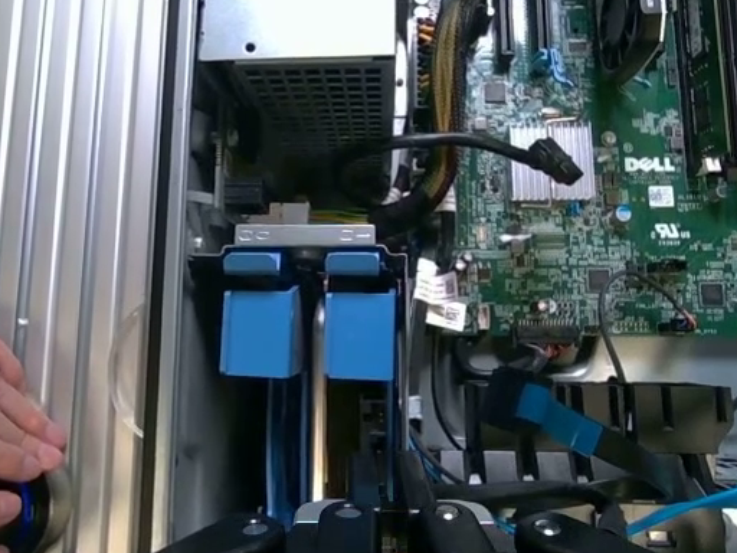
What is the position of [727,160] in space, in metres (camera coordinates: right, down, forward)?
(0.188, -0.061, 0.300)

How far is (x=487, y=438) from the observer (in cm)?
23.3

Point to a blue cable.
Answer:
(546, 415)

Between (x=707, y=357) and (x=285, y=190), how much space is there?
25.0 centimetres

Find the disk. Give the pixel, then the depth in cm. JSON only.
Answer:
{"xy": [359, 331], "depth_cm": 17.6}

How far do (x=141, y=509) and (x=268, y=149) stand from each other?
140 millimetres

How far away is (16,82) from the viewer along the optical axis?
1.193ft

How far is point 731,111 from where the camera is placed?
315 millimetres

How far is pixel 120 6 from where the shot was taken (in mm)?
367

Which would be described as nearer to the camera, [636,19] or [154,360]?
[154,360]

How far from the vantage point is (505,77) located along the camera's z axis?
0.33 metres

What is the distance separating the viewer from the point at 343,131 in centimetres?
23.6

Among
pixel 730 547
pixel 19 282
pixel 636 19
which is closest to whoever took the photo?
pixel 730 547

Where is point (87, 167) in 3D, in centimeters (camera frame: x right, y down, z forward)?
(-18.3, -7.1, 35.6)

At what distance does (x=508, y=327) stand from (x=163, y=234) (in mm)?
204

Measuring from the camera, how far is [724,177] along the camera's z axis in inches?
12.04

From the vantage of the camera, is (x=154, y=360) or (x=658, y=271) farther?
(x=658, y=271)

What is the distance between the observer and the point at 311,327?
0.19 metres

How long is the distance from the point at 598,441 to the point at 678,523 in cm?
11.9
